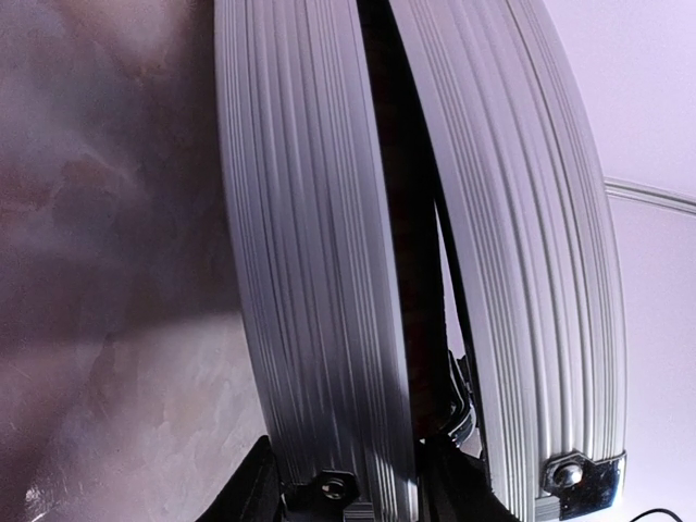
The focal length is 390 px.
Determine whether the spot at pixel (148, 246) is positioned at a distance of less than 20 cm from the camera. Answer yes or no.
Yes
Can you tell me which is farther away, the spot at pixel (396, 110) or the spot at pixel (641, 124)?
spot at pixel (641, 124)
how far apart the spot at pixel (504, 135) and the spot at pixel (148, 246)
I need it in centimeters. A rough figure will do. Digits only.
9
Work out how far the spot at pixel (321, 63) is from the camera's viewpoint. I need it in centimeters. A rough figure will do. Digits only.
7
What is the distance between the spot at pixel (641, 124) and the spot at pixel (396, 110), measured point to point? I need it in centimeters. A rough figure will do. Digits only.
58
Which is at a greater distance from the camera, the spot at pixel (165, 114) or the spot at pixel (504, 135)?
spot at pixel (165, 114)
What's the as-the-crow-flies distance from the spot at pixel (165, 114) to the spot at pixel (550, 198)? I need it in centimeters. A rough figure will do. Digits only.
9
